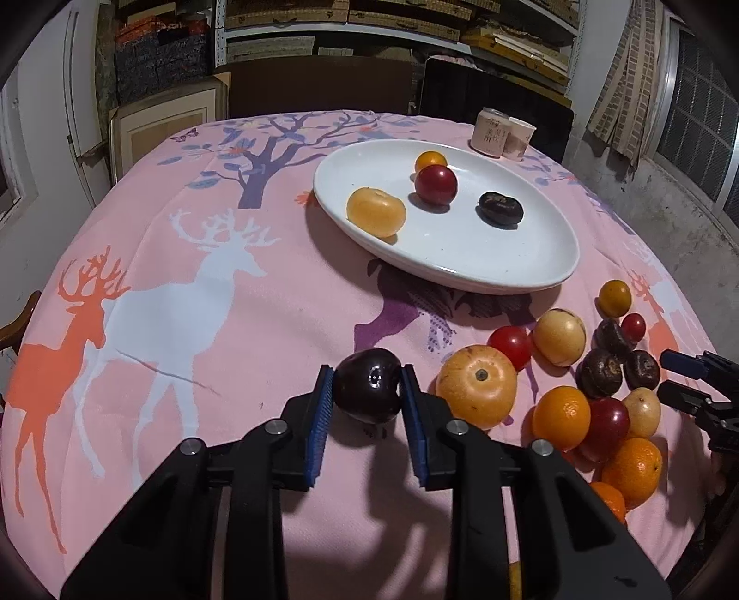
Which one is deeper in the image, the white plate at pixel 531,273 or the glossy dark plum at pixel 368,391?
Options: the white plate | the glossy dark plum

the white plate

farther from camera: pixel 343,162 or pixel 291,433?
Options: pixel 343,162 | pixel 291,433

pixel 343,162

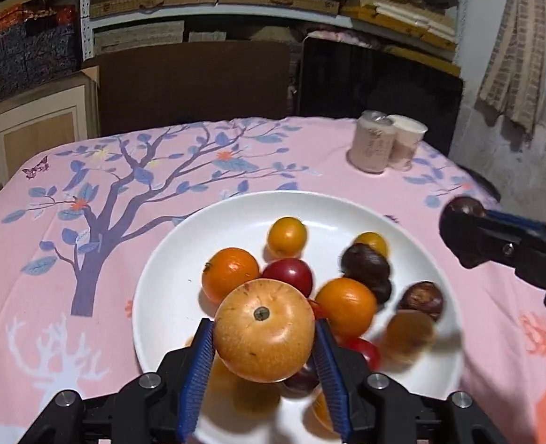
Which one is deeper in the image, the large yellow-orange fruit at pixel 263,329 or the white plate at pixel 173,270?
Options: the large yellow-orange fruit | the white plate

the white plate

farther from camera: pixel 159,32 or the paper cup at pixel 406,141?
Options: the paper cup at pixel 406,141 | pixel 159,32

pixel 159,32

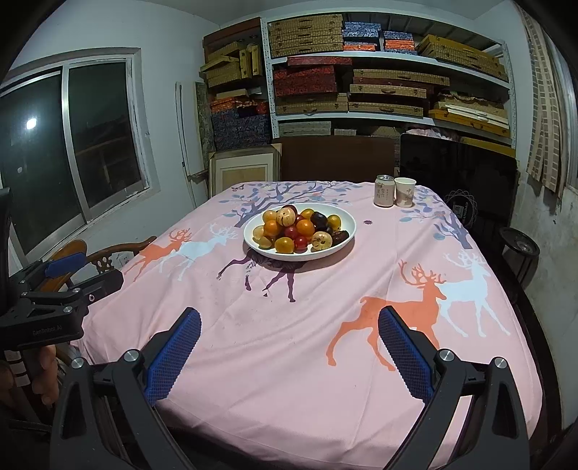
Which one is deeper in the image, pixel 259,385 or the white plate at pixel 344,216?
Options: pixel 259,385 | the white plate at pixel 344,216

the white plate at pixel 344,216

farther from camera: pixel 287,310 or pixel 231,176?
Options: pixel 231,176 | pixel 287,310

pixel 231,176

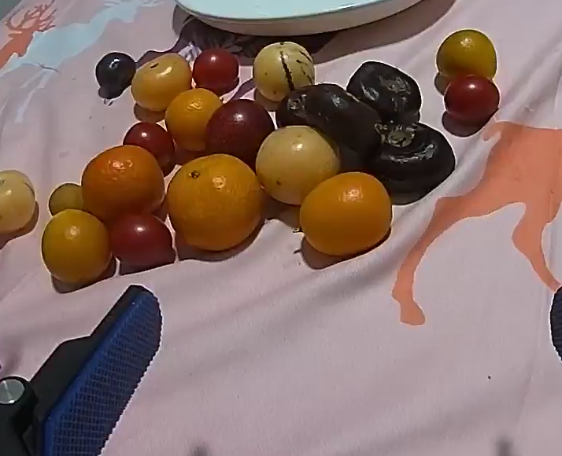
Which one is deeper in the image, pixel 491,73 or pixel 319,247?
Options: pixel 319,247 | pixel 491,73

pixel 491,73

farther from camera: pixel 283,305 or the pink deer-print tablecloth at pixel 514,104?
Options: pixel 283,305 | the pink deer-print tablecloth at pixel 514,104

the pink deer-print tablecloth at pixel 514,104

